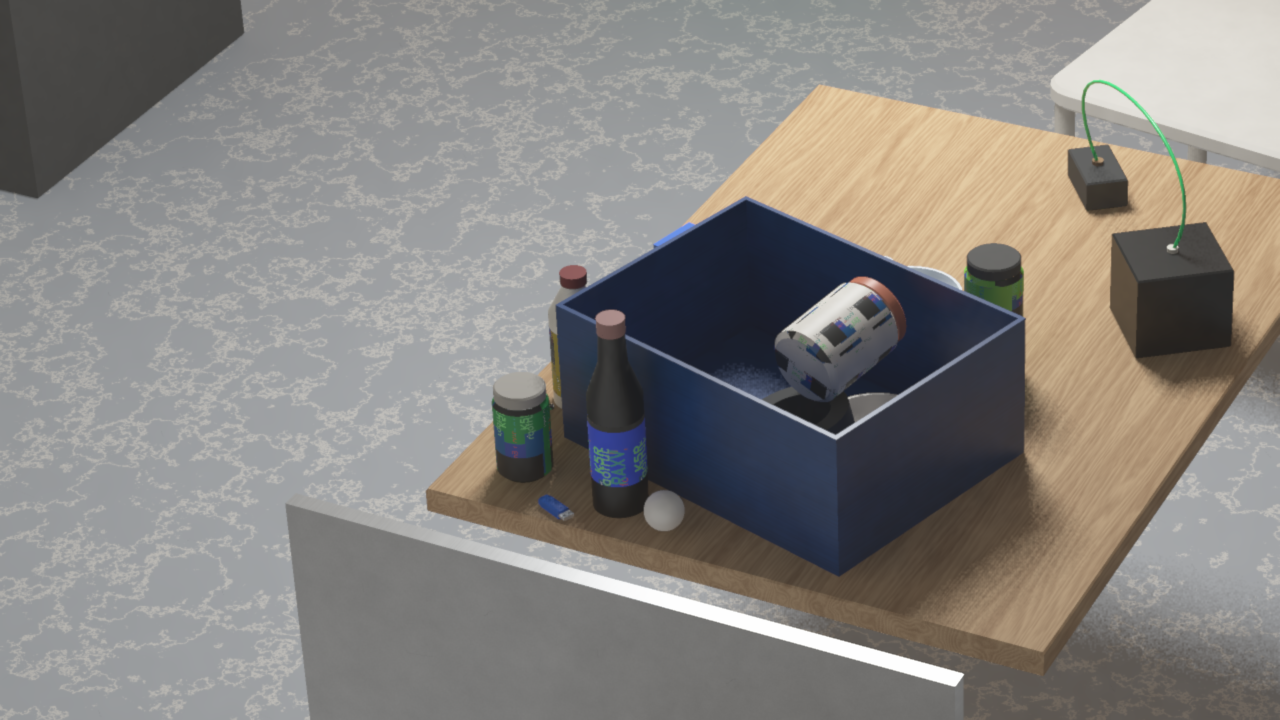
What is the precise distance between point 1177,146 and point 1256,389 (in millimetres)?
697

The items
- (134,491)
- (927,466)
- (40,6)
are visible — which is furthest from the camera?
(40,6)

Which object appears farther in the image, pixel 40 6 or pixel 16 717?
pixel 40 6

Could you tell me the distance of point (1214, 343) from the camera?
422.8 centimetres

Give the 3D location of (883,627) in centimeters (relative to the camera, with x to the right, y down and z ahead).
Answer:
(24.8, 27.2, 386.0)

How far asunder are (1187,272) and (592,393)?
2.318 ft

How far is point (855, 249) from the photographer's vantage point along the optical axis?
4126 millimetres

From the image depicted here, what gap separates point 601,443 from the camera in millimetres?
3962

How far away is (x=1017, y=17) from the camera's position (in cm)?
629.6

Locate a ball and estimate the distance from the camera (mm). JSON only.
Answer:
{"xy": [664, 510], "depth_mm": 3957}

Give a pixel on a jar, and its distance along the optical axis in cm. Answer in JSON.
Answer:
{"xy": [840, 339], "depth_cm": 397.2}

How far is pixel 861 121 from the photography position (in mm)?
4708

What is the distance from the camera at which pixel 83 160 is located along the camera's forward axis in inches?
236.85

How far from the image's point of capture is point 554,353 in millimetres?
4157

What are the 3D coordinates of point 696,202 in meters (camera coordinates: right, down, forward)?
(0.087, -0.242, 5.830)

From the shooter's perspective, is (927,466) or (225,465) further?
(225,465)

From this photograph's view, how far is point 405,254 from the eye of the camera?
573.8cm

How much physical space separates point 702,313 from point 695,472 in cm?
29.2

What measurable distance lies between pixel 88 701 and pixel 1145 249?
59.53 inches
